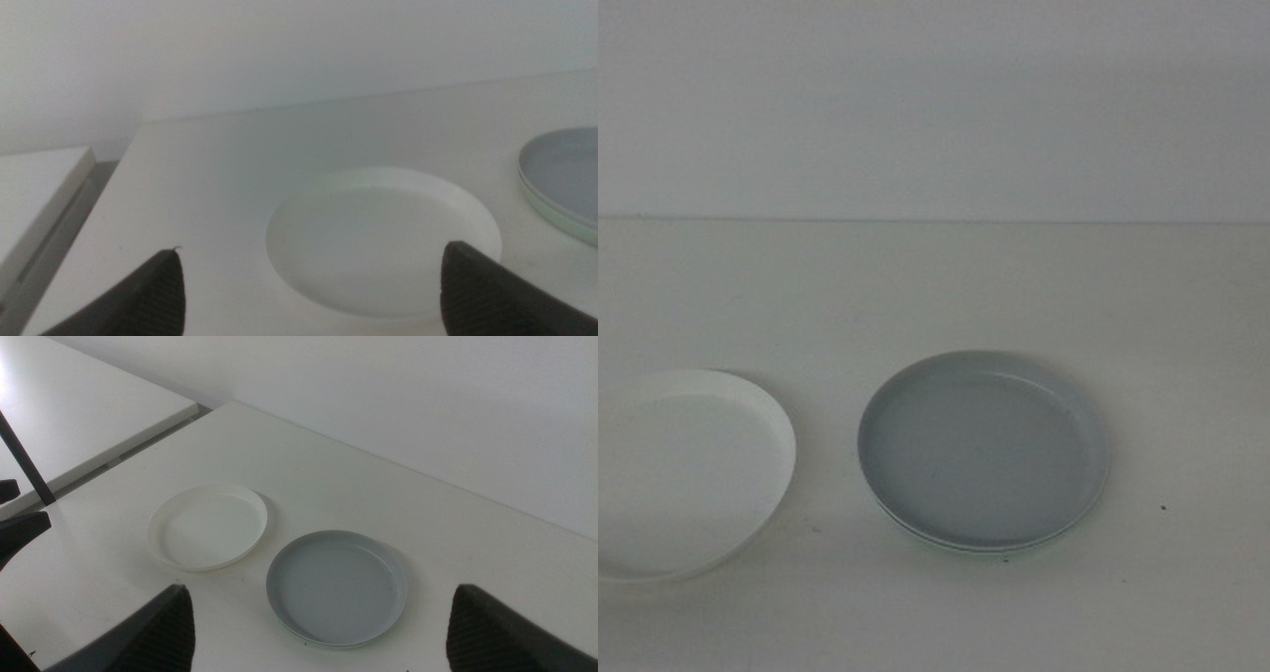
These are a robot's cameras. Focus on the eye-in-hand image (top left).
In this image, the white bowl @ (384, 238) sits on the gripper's right.
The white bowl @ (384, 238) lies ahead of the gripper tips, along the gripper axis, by 8.1 in.
